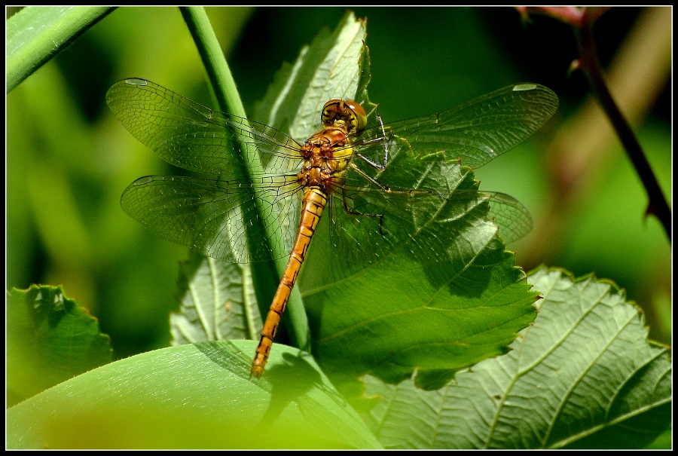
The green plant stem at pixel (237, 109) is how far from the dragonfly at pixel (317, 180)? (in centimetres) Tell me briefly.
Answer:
Approximately 2.6 cm.
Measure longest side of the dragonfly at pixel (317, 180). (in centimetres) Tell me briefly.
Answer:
Roughly 5.8 cm.
